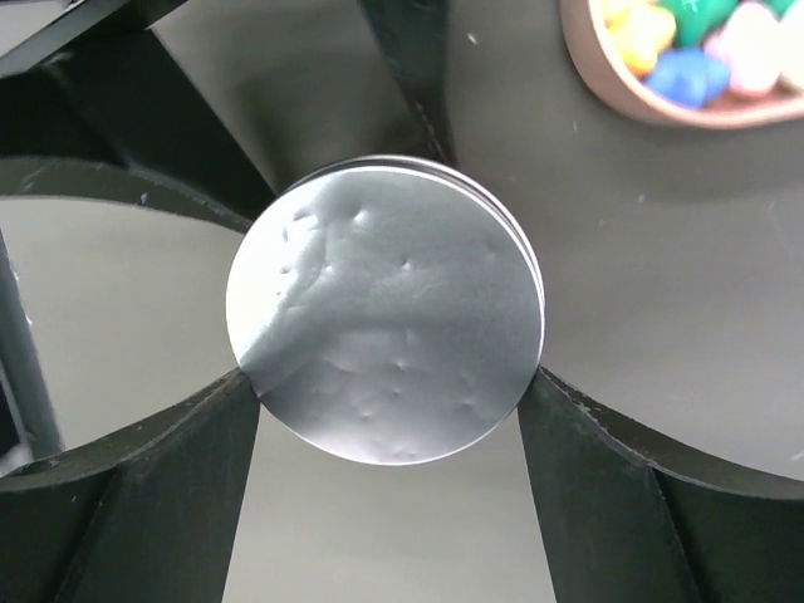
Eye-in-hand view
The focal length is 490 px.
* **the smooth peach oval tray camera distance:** 0.132 m
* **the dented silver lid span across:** 0.082 m
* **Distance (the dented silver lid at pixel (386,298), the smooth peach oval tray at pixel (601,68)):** 0.086 m
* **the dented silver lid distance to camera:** 0.122 m
